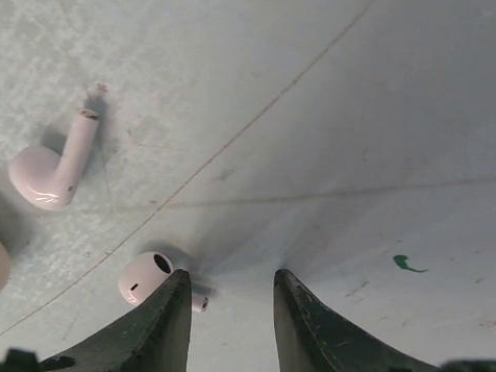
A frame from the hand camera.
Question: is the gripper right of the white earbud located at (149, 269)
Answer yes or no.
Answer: yes

